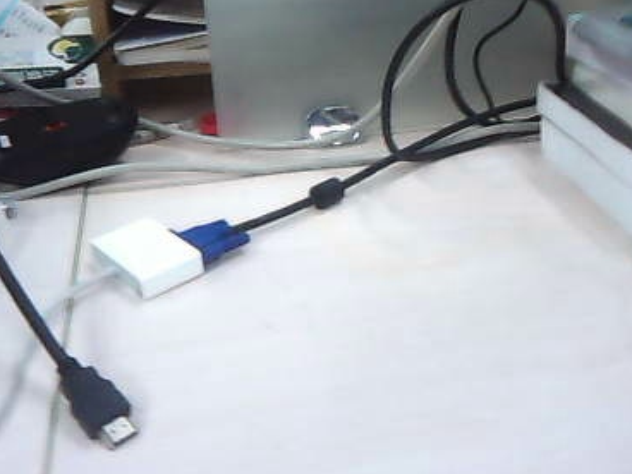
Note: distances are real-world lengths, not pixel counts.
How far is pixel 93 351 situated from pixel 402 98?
322mm

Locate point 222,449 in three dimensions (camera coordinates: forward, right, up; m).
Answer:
(0.326, -0.039, -0.089)

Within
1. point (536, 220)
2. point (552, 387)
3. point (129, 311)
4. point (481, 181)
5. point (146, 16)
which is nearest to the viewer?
point (552, 387)

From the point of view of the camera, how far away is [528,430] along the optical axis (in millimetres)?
331

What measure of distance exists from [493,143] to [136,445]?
376mm

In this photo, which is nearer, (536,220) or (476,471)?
(476,471)

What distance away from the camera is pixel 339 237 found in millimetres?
479

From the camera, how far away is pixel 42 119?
56.2 cm

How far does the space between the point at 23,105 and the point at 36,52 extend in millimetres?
51

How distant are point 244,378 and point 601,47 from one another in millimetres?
298

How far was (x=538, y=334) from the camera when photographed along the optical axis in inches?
15.29

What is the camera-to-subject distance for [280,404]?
350 millimetres

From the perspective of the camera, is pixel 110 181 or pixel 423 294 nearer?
pixel 423 294

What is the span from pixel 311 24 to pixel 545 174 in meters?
0.198

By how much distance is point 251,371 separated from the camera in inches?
14.57

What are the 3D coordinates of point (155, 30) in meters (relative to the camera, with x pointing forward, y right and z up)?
(0.613, -0.126, 0.163)

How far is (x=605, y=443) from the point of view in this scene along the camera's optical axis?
322mm

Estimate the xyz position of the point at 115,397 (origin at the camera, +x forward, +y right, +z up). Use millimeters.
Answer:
(338, -87, -70)

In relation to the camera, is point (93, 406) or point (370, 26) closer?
point (93, 406)

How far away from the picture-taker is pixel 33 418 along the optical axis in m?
0.346

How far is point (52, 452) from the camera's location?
328mm

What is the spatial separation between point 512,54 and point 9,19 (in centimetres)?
39.9

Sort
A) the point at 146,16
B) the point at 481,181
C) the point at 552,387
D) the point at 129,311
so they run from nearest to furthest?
the point at 552,387 → the point at 129,311 → the point at 481,181 → the point at 146,16
